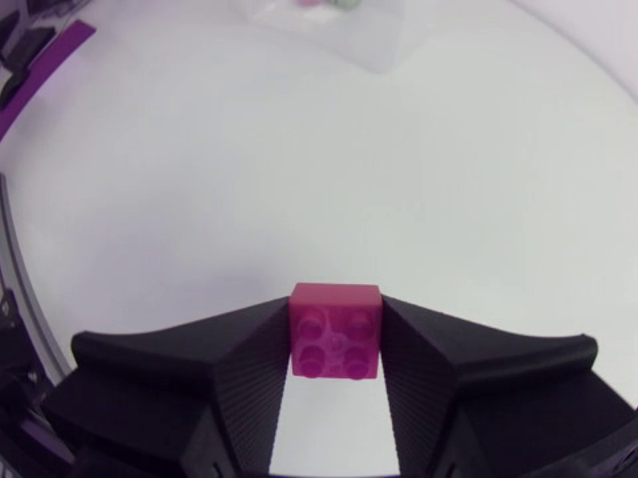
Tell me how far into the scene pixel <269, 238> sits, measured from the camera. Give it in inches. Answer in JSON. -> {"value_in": 9.6}
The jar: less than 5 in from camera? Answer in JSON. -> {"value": null}
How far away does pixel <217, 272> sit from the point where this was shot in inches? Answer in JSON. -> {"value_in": 9.4}
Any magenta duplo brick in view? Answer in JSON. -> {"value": true}
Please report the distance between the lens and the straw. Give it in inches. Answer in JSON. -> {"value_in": null}
